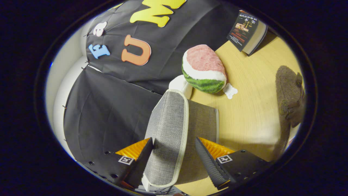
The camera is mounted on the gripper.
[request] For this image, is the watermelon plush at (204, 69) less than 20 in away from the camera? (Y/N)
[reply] Y
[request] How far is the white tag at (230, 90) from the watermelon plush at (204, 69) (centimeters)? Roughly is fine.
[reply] 11 cm
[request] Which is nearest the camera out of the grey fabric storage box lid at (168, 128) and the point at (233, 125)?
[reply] the grey fabric storage box lid at (168, 128)
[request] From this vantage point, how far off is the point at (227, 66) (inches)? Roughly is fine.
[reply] 11 in
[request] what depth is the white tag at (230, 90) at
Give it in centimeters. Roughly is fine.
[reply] 24 cm
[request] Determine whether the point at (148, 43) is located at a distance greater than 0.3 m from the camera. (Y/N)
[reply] Y
